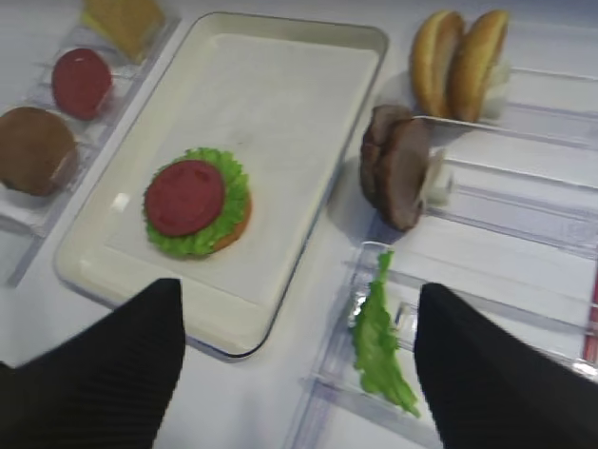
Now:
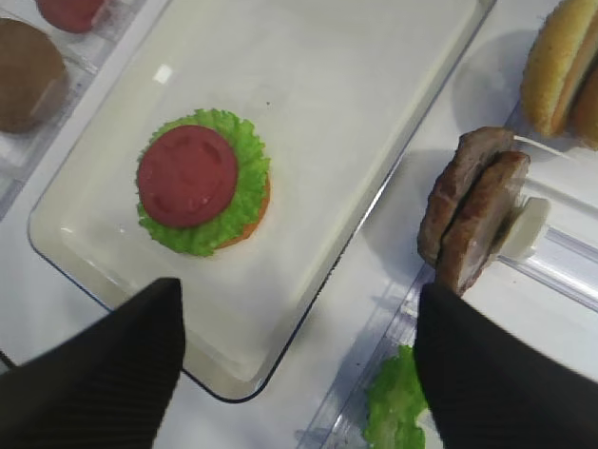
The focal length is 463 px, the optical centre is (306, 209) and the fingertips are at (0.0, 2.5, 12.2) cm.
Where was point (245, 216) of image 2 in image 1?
[234, 218]
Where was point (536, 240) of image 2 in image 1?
[441, 174]
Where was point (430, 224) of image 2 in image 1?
[364, 165]
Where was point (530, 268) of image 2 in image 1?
[454, 216]
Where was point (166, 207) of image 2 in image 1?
[170, 222]
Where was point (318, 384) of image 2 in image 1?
[312, 337]
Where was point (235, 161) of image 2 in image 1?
[221, 180]
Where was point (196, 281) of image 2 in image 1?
[198, 279]
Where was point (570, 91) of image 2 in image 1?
[441, 81]
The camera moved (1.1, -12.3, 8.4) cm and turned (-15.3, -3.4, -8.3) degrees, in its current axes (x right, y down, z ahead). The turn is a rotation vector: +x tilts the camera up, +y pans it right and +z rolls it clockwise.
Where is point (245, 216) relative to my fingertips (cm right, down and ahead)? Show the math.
In image 1: (234, 218)
Lens distortion: small
Without the rotation = (234, 218) rotated by (15.3, 3.4, 8.3) degrees = (269, 84)
Parallax in y = 84 - 216 = -132 px
Pixels from centre = 84 - 209 = -125 px
Depth = (focal length · move down - pixels from centre · move ahead) / parallax = (463 · (-12.3) - (-125) · 8.4) / (-132) = (-5694.9 - (-1050)) / (-132) = -4644.9 / (-132) = 35.2 cm
Right of the camera = (x - centre x) · depth / focal length = (245 - 306) · 35.2 / 463 = -4.6 cm
Down from the camera = (y - centre y) · depth / focal length = (216 - 209) · 35.2 / 463 = 0.5 cm
From the fingertips = (right, down, depth) - fingertips = (-4.6, 0.5, 35.2) - (0.0, 2.5, 12.2) = (-4.6, -2.0, 23.0) cm
Would the fingertips close on that exact spot? no
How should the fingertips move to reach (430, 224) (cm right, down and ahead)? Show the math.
In image 1: (364, 165)
Lens distortion: small
Without the rotation = (364, 165) rotated by (15.3, 3.4, 8.3) degrees = (412, 45)
Parallax in y = 45 - 224 = -179 px
Pixels from centre = 45 - 209 = -164 px
Depth = (focal length · move down - pixels from centre · move ahead) / parallax = (463 · (-12.3) - (-164) · 8.4) / (-179) = (-5694.9 - (-1377.6)) / (-179) = -4317.3 / (-179) = 24.1 cm
Right of the camera = (x - centre x) · depth / focal length = (430 - 306) · 24.1 / 463 = 6.5 cm
Down from the camera = (y - centre y) · depth / focal length = (224 - 209) · 24.1 / 463 = 0.8 cm
From the fingertips = (right, down, depth) - fingertips = (6.5, 0.8, 24.1) - (0.0, 2.5, 12.2) = (6.5, -1.7, 11.9) cm
Would the fingertips close on that exact spot? no
